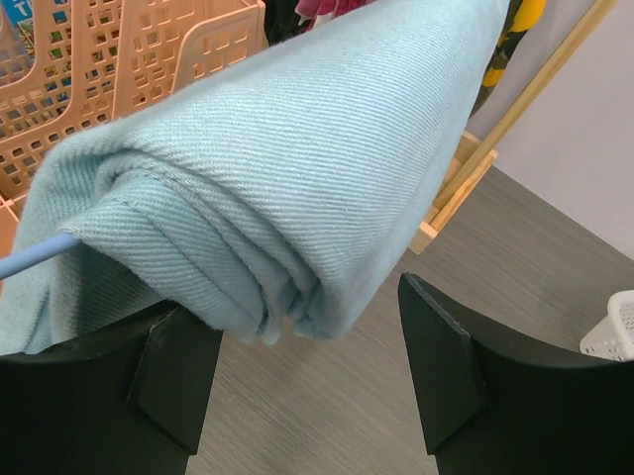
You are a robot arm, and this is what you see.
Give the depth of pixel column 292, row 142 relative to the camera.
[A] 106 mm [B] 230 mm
[A] 106 mm
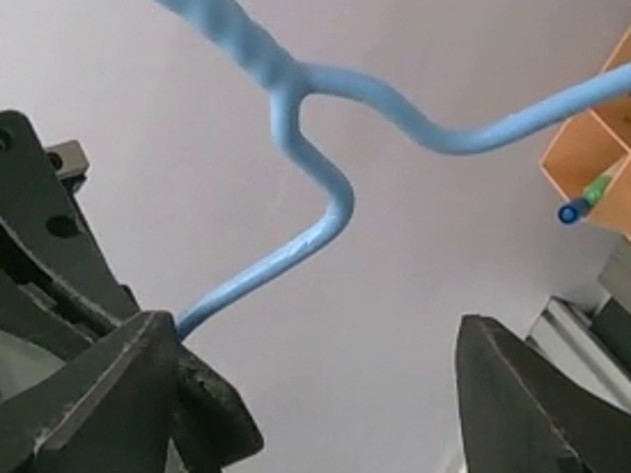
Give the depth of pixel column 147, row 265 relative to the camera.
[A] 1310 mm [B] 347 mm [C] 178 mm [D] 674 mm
[D] 674 mm
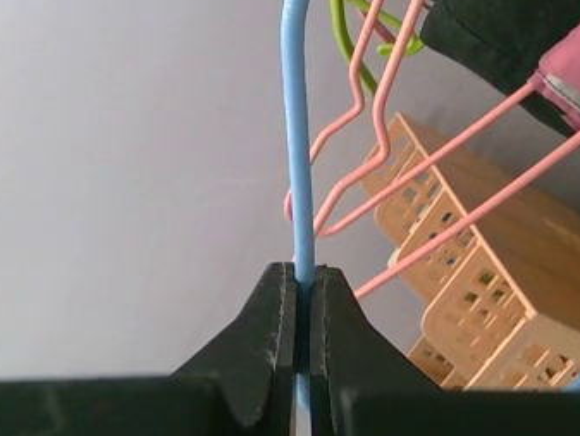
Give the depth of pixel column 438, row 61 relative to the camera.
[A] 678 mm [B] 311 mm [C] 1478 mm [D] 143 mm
[A] 678 mm
